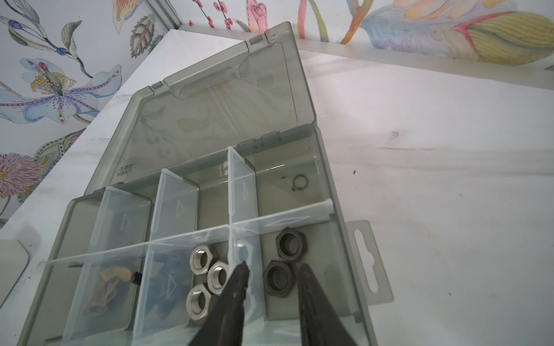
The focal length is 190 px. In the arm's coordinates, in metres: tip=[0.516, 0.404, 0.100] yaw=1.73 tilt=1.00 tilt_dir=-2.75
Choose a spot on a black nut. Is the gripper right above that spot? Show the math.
Black nut: at (289, 254)
Where the gripper would land: (299, 273)
Gap right in the picture: about -0.006 m
Gap up in the picture: about 0.014 m
Picture right, in the arm's axes = (cos(yaw), sin(yaw)) = (cos(1.73), sin(1.73)) = (-0.159, 0.987)
Picture up, in the arm's axes = (-sin(yaw), cos(yaw)) = (-0.987, -0.159)
Move = gap right * picture right + gap up * picture up = -0.006 * (-0.159, 0.987) + 0.014 * (-0.987, -0.159) = (-0.013, -0.008) m
Goal = tip + move = (0.516, 0.404) + (-0.013, -0.008) = (0.503, 0.396) m
Length of the move = sqrt((-0.013)^2 + (-0.008)^2) = 0.015 m
Lined up (within 0.02 m)? 0.015 < 0.02, so yes
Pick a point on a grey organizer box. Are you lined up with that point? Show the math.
Grey organizer box: at (214, 142)
Where the gripper would land: (299, 273)
Gap right in the picture: about -0.099 m
Gap up in the picture: about 0.141 m
Picture right, in the arm's axes = (cos(yaw), sin(yaw)) = (cos(1.73), sin(1.73)) = (-0.159, 0.987)
Picture up, in the arm's axes = (-sin(yaw), cos(yaw)) = (-0.987, -0.159)
Move = gap right * picture right + gap up * picture up = -0.099 * (-0.159, 0.987) + 0.141 * (-0.987, -0.159) = (-0.123, -0.120) m
Goal = tip + move = (0.516, 0.404) + (-0.123, -0.120) = (0.393, 0.284) m
Length of the move = sqrt((-0.123)^2 + (-0.120)^2) = 0.172 m
Lined up (within 0.02 m)? 0.172 >= 0.02, so no
